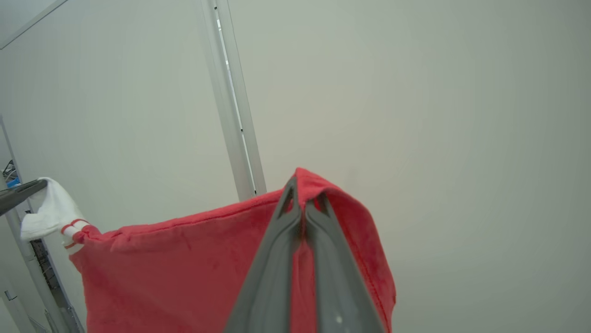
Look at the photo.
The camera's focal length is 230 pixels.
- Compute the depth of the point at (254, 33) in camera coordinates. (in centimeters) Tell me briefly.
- That's 48.1 centimetres.
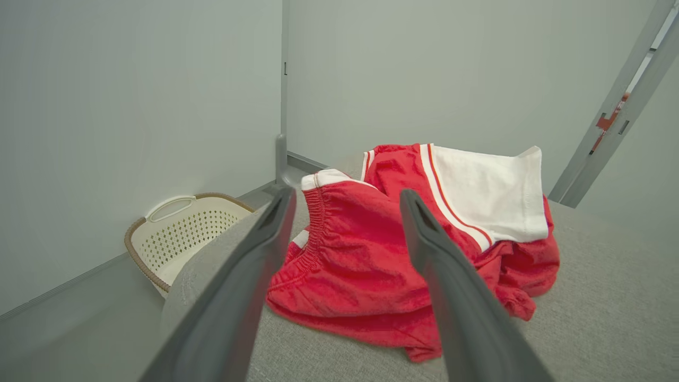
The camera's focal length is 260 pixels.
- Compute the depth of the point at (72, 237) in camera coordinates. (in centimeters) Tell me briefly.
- That's 49.0 centimetres.
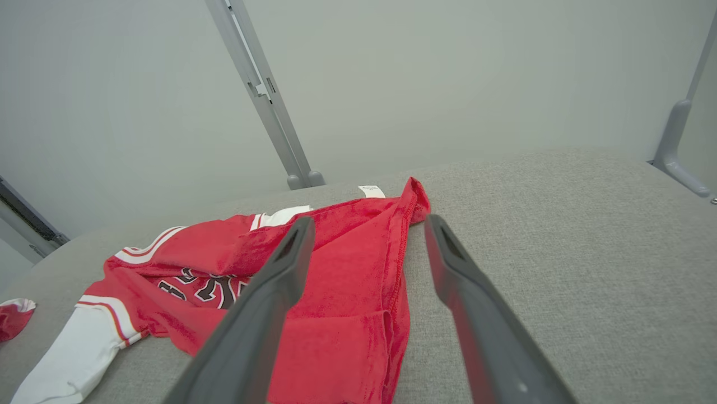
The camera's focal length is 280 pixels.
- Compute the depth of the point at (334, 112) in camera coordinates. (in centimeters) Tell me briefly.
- That's 70.2 centimetres.
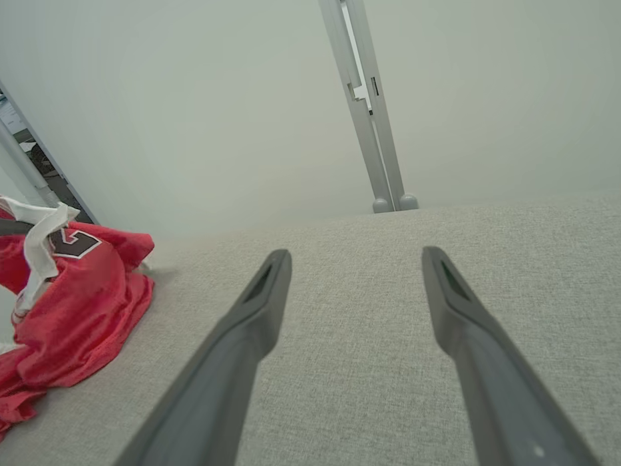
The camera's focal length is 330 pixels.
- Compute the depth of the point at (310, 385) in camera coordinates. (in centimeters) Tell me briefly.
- That's 23.8 centimetres.
